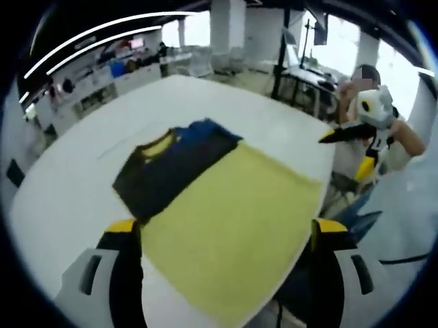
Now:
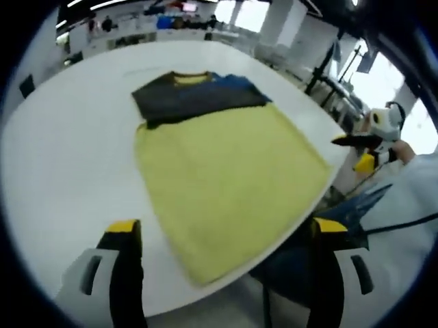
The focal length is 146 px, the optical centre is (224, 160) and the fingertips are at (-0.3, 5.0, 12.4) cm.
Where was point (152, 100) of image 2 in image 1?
[133, 189]
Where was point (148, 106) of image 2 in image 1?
[132, 200]
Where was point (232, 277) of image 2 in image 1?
[253, 313]
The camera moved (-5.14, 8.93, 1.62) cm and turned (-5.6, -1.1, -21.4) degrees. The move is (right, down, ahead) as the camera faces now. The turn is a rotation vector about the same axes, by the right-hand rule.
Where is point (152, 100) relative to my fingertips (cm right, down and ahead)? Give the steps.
Match in image 1: (133, 189)
Lens distortion: too large to triangulate
Depth ~ 25.9 cm
Right of the camera ~ -15.0 cm
Down from the camera ~ -12.6 cm
From the fingertips = (right, down, depth) - fingertips = (-15.0, -12.6, 25.9) - (-0.3, 5.0, 12.4) = (-14.7, -17.6, 13.5) cm
Between the fingers? no
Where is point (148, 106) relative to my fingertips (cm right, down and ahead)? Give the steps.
Match in image 1: (132, 200)
Lens distortion: too large to triangulate
Depth ~ 24.4 cm
Right of the camera ~ -15.0 cm
Down from the camera ~ -10.6 cm
From the fingertips = (right, down, depth) - fingertips = (-15.0, -10.6, 24.4) - (-0.3, 5.0, 12.4) = (-14.7, -15.6, 12.0) cm
Between the fingers? no
